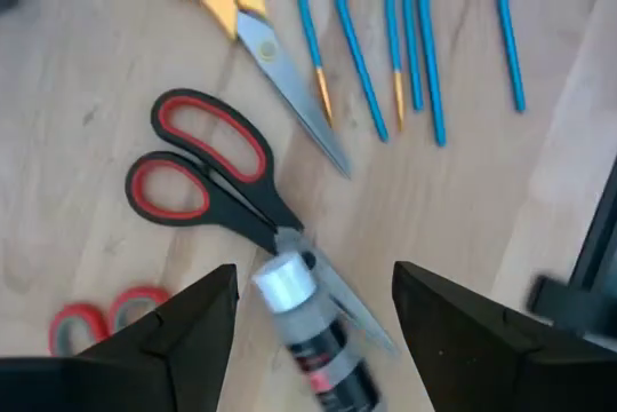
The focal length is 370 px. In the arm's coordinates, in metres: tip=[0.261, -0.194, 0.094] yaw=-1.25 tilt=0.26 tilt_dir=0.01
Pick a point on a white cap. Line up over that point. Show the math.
White cap: pixel (285, 282)
Spot straight below the gripper: (282, 226)
Gap right in the image ≈ -0.002 m
Gap up in the image ≈ -0.024 m
Image right, in the arm's axes = (cos(yaw), sin(yaw)) = (cos(-1.25), sin(-1.25)) = (0.315, -0.949)
Image up, in the arm's axes = (-sin(yaw), cos(yaw)) = (0.949, 0.315)
Move = gap right × image right + gap up × image up = -0.002 × (0.315, -0.949) + (-0.024) × (0.949, 0.315) = (-0.023, -0.006) m
New position = tip + move = (0.261, -0.194) + (-0.023, -0.006) = (0.238, -0.200) m
Distance to move = √((-0.023)² + (-0.006)²) = 0.024 m
Already lined up (within 0.02 m)? 0.024 ≥ 0.02, so no
